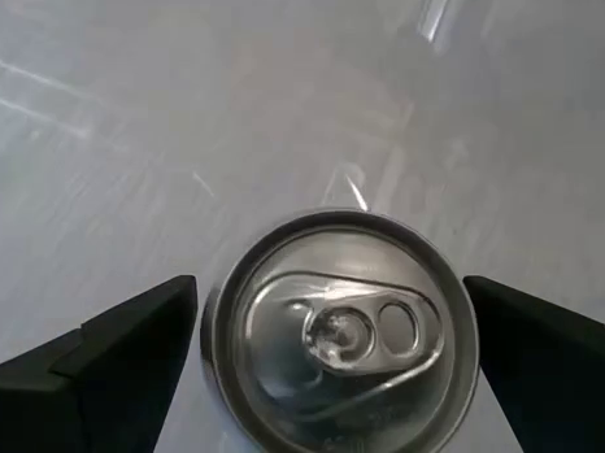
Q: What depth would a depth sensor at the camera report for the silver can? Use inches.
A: 4 in
